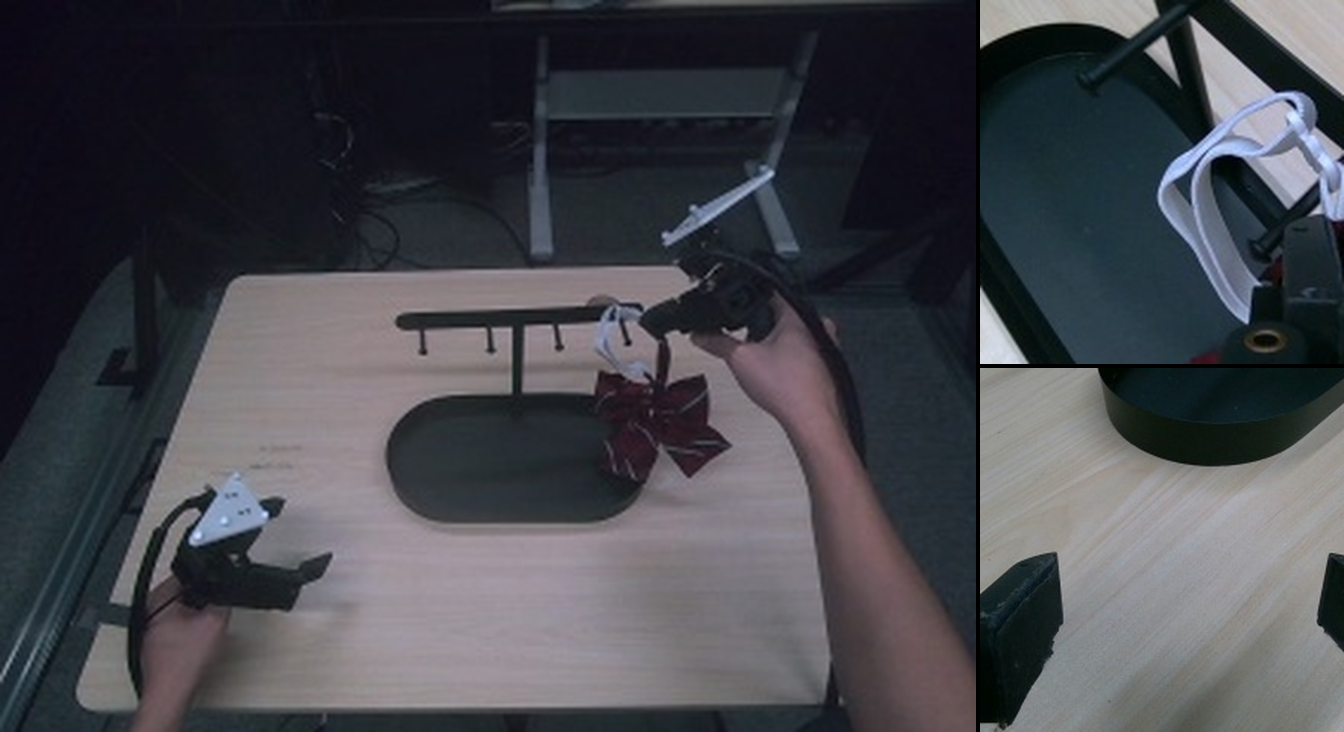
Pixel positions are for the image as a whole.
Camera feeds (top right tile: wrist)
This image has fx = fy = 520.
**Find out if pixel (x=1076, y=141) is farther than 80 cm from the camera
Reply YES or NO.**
NO

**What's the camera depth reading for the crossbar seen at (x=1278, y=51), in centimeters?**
around 13.4 cm

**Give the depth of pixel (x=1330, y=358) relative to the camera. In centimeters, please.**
around 7.2 cm

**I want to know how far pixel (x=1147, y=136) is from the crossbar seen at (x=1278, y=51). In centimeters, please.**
around 22.1 cm

